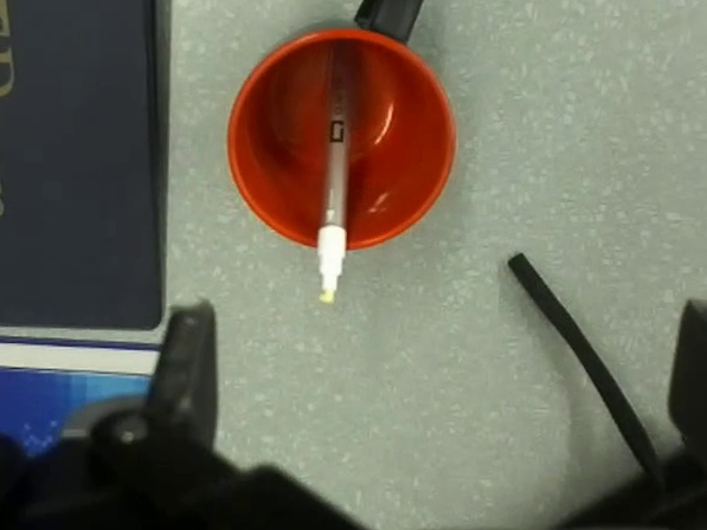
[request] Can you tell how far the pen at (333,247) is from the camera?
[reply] 34.1 centimetres
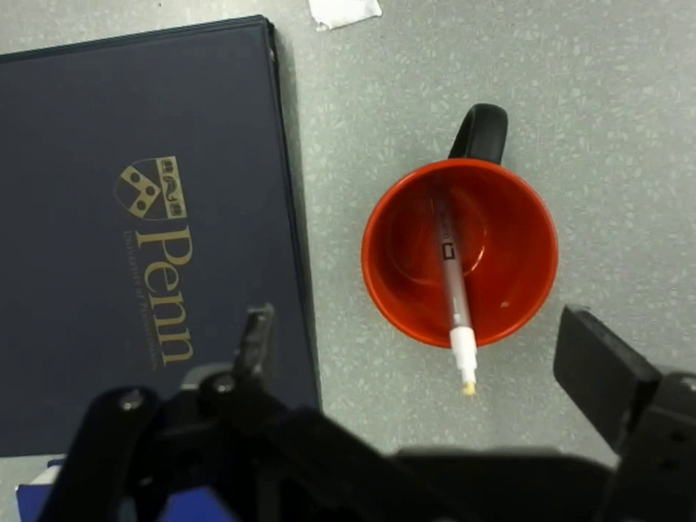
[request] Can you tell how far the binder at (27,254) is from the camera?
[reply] 32.0 centimetres
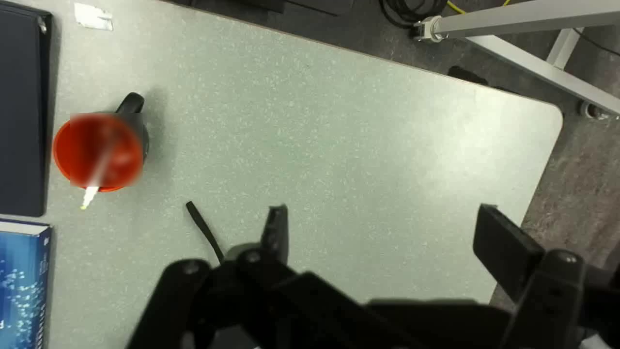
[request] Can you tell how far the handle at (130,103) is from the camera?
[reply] 40.4 centimetres
